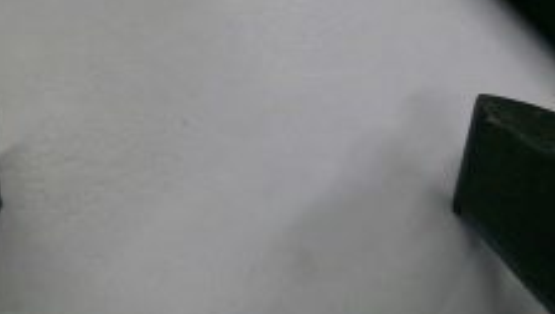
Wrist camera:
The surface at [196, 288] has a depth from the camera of 10 cm.
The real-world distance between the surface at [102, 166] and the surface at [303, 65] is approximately 5 cm.
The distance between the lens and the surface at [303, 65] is 12 cm.
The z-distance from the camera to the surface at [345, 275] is 10 cm.
